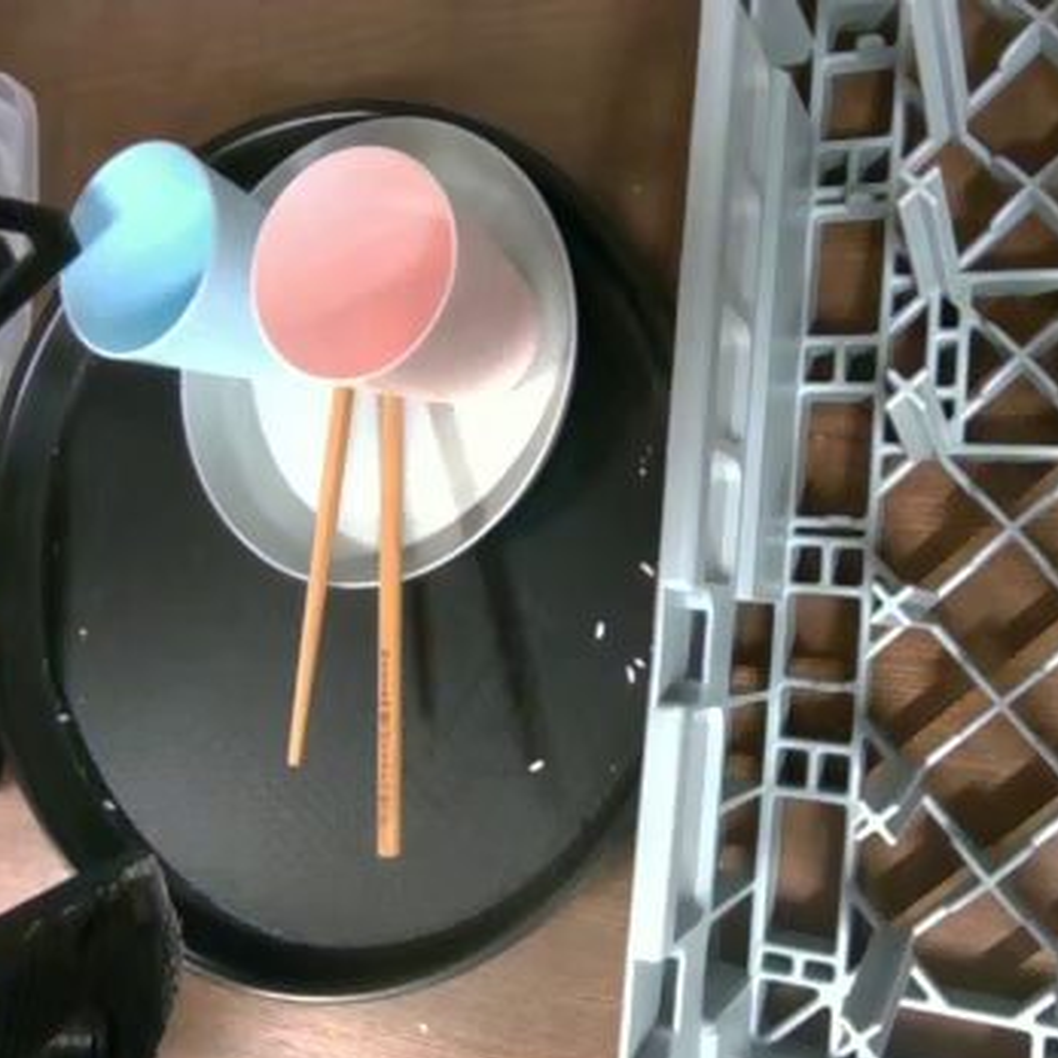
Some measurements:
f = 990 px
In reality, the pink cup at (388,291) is 3.5 inches wide.
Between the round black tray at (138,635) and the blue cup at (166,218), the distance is 7.4 inches.
